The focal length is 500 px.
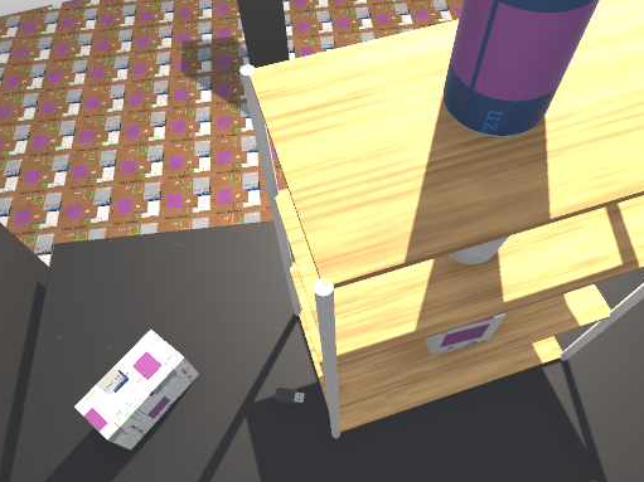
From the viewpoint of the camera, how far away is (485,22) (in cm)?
25.6

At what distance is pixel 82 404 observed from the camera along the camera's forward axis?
1.970ft

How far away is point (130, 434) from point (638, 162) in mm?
603

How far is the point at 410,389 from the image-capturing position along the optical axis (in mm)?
662

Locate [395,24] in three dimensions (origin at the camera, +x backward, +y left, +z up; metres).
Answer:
(-2.217, -0.320, 0.946)

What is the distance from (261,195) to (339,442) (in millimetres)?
1232

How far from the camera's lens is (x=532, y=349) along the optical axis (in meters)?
0.683

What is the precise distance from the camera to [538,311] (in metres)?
0.559

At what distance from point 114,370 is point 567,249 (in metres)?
0.527

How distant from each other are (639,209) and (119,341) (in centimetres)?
65.8

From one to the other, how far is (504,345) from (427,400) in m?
0.160

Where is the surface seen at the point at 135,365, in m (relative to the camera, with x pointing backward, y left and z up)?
(-0.622, 0.231, -0.154)

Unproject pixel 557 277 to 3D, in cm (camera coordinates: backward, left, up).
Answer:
(-42.2, -19.8, -3.1)

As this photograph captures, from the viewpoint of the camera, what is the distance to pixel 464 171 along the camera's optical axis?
0.302m

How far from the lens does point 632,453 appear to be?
0.616 meters

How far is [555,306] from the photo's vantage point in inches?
22.08

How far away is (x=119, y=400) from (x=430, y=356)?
0.371 m

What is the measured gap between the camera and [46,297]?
76.0 cm
